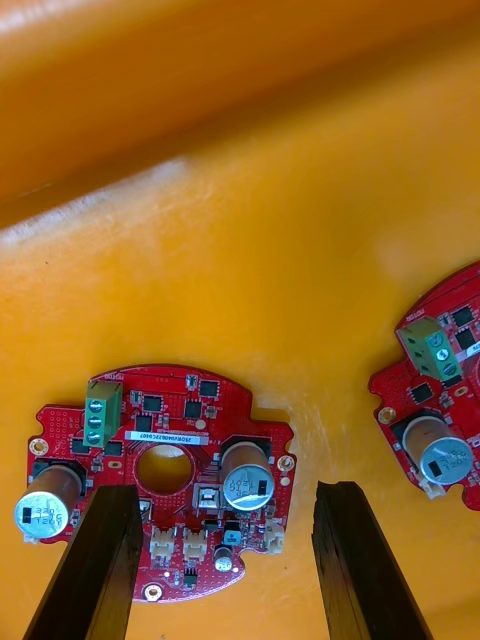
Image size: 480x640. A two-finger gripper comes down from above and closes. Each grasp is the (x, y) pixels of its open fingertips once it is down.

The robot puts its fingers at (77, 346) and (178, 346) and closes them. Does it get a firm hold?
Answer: No

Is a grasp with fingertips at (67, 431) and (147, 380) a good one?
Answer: Yes

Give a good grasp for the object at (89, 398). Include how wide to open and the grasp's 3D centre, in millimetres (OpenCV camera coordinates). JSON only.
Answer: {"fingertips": [[58, 408], [158, 406]], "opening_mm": 31, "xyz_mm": [-39, 31, 126]}

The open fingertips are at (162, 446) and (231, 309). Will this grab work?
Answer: No

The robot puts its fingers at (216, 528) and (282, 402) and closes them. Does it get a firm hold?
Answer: Yes

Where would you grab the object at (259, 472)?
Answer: [[187, 475], [297, 453]]

